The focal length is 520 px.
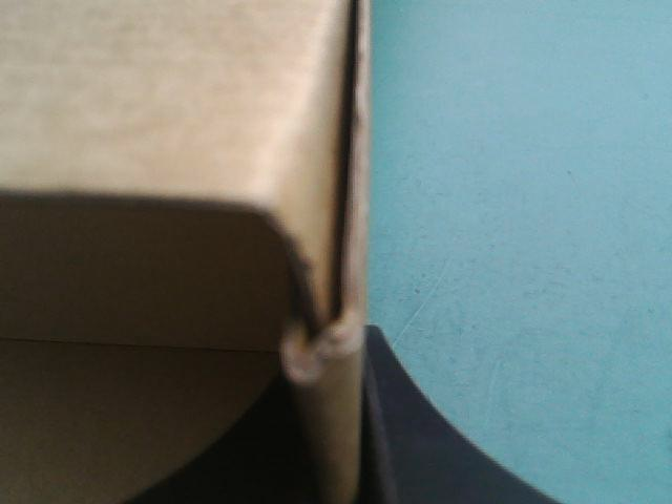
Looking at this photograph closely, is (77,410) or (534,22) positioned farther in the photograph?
(534,22)

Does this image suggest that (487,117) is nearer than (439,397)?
No

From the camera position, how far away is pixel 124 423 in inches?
8.49

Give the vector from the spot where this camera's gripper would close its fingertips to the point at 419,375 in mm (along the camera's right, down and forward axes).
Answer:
(37, 34, 111)

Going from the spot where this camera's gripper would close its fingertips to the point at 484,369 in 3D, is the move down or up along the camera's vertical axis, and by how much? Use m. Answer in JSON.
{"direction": "down", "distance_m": 0.031}

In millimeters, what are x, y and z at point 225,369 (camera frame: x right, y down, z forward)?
(-47, 62, 227)

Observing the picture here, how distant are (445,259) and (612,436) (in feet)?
0.340

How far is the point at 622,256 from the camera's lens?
263 mm

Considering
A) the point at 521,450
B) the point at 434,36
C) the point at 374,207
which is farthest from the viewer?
the point at 434,36

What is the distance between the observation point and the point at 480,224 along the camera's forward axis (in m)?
0.280

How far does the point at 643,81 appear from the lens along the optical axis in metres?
0.337

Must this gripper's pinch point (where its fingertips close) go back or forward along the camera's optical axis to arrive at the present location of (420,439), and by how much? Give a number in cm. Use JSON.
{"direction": "back", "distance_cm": 4.7}

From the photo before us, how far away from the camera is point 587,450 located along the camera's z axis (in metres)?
0.211

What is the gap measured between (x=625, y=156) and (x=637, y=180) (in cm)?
1.8

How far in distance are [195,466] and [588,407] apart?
8.01 inches

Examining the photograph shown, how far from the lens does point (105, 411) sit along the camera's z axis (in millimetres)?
217

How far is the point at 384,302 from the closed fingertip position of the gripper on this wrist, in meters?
0.135

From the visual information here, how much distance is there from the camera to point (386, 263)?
269 millimetres

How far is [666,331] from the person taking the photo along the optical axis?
0.782 ft

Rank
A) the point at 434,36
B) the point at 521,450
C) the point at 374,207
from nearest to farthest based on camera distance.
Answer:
the point at 521,450
the point at 374,207
the point at 434,36

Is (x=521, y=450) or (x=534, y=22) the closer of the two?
(x=521, y=450)

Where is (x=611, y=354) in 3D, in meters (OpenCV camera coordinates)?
(0.124, 0.057, 0.234)

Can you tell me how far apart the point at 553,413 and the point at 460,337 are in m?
0.048

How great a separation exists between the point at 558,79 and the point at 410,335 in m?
0.210

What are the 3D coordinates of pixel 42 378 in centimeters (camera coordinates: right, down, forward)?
(-12.3, 6.4, 22.1)

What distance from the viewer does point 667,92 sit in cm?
32.9

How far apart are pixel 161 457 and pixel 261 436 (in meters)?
0.160
